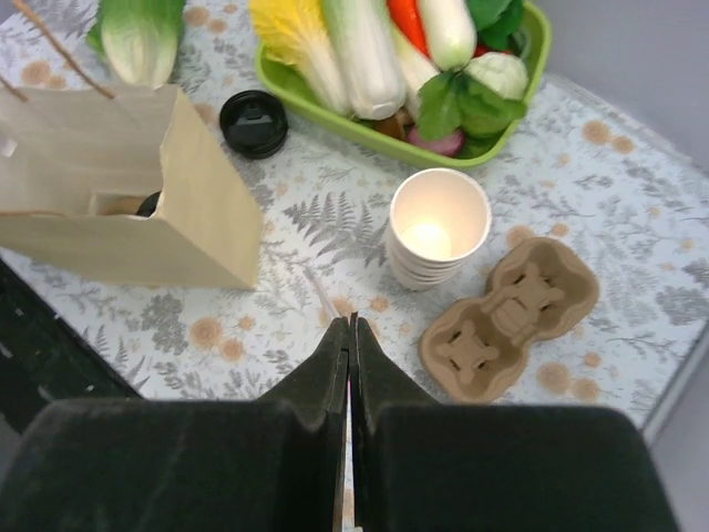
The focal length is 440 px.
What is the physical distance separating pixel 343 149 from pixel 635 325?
45.3 cm

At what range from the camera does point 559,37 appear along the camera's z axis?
608 millimetres

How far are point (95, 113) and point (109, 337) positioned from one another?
31.2 centimetres

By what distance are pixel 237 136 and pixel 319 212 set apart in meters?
0.154

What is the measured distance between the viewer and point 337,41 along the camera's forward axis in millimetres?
524

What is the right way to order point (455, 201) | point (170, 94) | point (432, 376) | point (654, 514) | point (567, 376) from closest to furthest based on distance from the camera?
1. point (654, 514)
2. point (170, 94)
3. point (455, 201)
4. point (432, 376)
5. point (567, 376)

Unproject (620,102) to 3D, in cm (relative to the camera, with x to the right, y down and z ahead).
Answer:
(38.6, -24.4, 62.5)

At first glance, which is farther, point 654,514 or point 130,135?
point 130,135

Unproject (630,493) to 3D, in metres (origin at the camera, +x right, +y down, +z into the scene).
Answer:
(0.019, 0.015, 0.030)

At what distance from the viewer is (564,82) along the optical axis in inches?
25.41

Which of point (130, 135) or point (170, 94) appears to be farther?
point (130, 135)

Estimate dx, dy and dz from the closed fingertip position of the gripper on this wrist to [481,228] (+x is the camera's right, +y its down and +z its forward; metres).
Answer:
(0.114, -0.056, 0.237)

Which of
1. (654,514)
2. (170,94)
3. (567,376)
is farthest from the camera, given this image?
(567,376)

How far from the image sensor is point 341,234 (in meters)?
0.593

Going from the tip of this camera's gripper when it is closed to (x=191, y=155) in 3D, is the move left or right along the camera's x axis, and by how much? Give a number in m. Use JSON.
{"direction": "left", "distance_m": 0.134}

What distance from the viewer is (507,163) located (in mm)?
613

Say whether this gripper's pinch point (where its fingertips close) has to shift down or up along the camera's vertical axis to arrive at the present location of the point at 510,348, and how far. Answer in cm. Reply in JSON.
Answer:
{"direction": "down", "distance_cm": 6.9}

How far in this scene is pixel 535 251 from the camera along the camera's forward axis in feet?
1.672

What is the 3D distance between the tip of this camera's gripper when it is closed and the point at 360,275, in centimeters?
42.9

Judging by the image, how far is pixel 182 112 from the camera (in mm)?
342

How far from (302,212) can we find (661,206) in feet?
1.617

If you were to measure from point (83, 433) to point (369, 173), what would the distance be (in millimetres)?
602

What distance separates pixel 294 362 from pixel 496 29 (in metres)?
0.501

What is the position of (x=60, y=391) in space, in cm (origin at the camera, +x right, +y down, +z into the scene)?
(-37.6, 15.4, 55.0)

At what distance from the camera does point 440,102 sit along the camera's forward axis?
20.08 inches

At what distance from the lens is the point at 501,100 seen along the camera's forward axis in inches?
19.21

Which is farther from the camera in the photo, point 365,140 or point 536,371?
point 365,140
